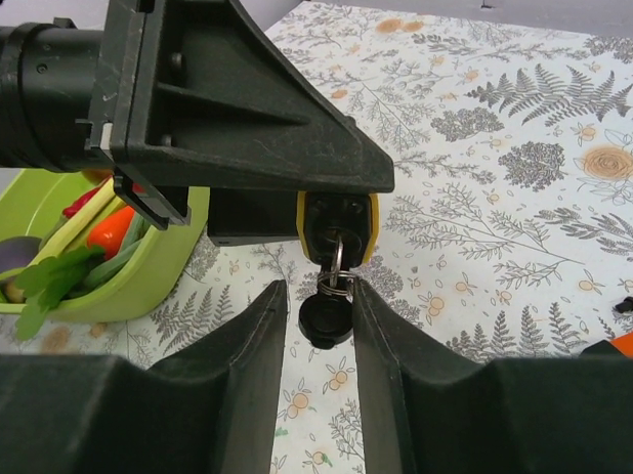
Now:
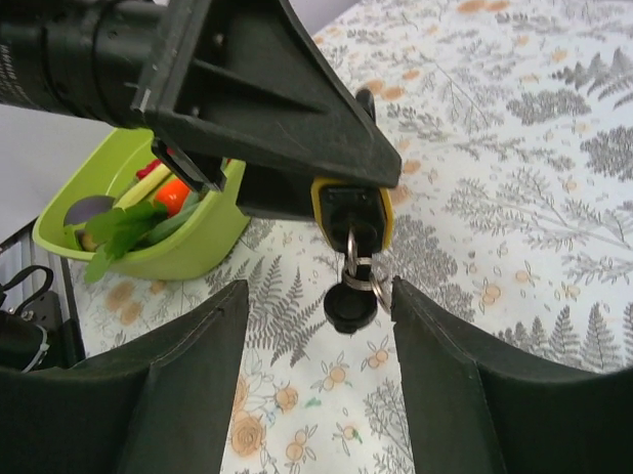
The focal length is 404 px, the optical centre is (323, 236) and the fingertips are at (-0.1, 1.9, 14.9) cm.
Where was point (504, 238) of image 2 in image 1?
[442, 251]
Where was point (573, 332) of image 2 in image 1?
[509, 334]
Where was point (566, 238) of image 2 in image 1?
[495, 247]
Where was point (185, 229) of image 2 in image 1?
[129, 269]
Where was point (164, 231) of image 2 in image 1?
[104, 274]
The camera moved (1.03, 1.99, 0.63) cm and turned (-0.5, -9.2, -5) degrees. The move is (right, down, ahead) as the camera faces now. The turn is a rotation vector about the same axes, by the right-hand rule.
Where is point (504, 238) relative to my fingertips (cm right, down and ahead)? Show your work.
Match in image 1: (442, 251)
Lens distortion: small
Corrected for the turn = (442, 251) rotated by (0.5, 9.2, 5) degrees = (515, 262)
Shift in y = 262 - 238 = 24 px
Pixels from centre = 262 - 236 = 26 px
Depth = (focal length · move down - pixels from centre · move ahead) / shift = (404 · 1.99 - 26 · 0.63) / 24 = (803.96 - 16.38) / 24 = 787.58 / 24 = 32.8 cm
Right of the camera = (x - centre x) · depth / focal length = (504 - 323) · 32.8 / 404 = 14.7 cm
Down from the camera = (y - centre y) · depth / focal length = (238 - 236) · 32.8 / 404 = 0.2 cm
From the fingertips = (right, down, depth) - fingertips = (14.7, 0.2, 32.8) - (-0.1, 1.9, 14.9) = (14.8, -1.7, 17.9) cm
Between the fingers? no
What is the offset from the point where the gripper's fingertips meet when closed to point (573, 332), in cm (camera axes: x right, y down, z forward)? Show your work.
Match in image 1: (509, 334)
Lens distortion: small
Corrected for the turn = (509, 334) rotated by (0.5, 9.2, 5) degrees = (584, 359)
Shift in y = 359 - 332 = 27 px
Pixels from centre = 359 - 236 = 123 px
Depth = (focal length · move down - pixels from centre · move ahead) / shift = (404 · 1.99 - 123 · 0.63) / 27 = (803.96 - 77.49) / 27 = 726.47 / 27 = 26.9 cm
Right of the camera ≈ 16.9 cm
Down from the camera ≈ 6.4 cm
From the fingertips = (right, down, depth) - fingertips = (16.9, 6.4, 26.9) - (-0.1, 1.9, 14.9) = (17.0, 4.5, 12.0) cm
Between the fingers? no
